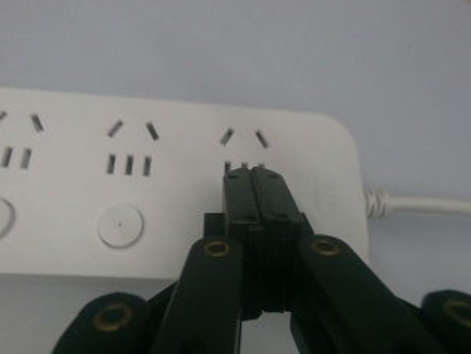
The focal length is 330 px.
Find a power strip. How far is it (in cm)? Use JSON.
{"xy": [59, 183], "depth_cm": 11.1}
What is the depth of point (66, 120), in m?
0.12
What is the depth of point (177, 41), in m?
0.18
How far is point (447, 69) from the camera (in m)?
0.19
